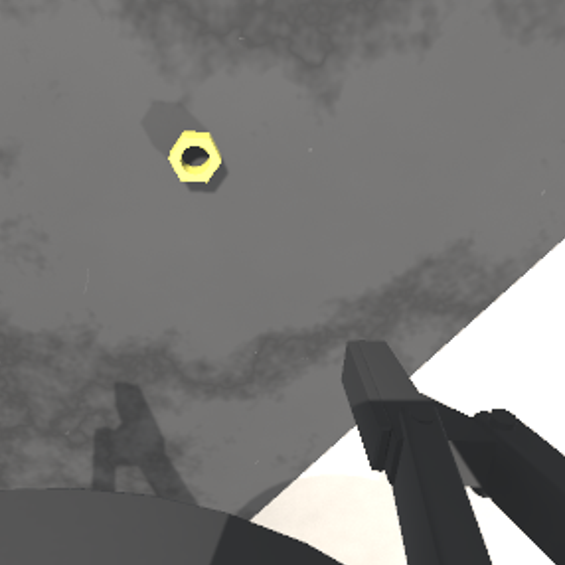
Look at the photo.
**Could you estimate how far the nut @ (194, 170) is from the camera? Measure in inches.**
It's roughly 8.6 in from the lens.

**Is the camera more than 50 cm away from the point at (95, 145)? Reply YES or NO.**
NO

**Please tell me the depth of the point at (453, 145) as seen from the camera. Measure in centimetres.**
23.0 cm, roughly.

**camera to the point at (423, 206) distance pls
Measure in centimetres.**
The point at (423, 206) sits about 24.1 cm away.

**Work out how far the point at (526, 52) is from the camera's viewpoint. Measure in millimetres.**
217 mm or so.

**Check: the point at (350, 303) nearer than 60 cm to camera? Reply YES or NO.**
YES

